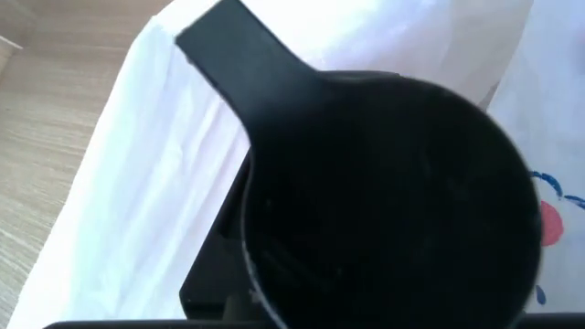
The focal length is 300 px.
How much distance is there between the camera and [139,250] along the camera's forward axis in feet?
0.372

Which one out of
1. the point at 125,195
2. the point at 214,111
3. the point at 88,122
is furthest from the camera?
the point at 88,122

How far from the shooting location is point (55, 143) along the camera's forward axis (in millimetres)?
291

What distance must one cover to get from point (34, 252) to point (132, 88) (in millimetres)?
241

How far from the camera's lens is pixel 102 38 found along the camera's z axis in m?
0.321

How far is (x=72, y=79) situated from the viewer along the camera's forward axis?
31.5 centimetres

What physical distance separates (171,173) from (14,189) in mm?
283

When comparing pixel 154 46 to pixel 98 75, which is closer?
pixel 154 46

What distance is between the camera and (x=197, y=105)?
0.127 m

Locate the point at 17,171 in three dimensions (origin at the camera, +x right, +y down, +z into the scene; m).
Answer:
(-0.275, 0.007, 0.296)

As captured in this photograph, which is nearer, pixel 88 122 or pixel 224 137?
pixel 224 137

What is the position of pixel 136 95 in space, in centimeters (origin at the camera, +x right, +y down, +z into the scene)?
(-5.7, -2.5, 10.9)

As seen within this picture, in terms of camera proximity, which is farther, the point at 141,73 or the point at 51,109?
the point at 51,109

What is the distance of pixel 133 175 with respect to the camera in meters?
0.109

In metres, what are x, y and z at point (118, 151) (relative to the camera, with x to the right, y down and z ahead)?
(-0.062, -0.005, 0.105)

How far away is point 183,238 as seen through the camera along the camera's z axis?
124mm

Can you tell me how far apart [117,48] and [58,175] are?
0.139 metres

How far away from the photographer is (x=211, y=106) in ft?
0.433

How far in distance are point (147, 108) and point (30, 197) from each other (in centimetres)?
25.8

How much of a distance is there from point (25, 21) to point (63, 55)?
8.6cm

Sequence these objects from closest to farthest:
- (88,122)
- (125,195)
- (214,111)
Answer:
(125,195), (214,111), (88,122)

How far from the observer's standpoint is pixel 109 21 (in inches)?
12.92

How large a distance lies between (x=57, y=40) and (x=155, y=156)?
356 mm
